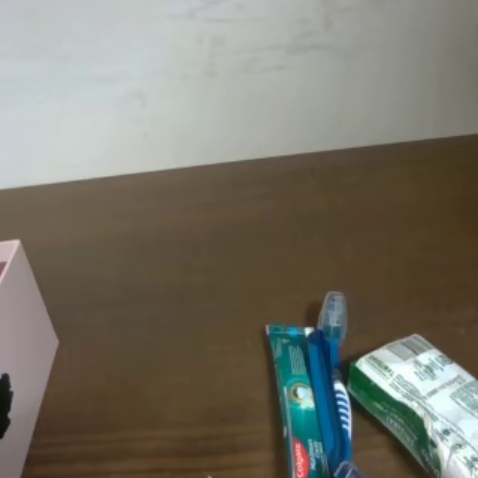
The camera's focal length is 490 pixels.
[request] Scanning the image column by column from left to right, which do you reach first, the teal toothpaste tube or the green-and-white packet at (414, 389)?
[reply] the teal toothpaste tube
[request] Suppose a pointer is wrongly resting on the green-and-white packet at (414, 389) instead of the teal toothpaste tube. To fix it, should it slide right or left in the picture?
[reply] left
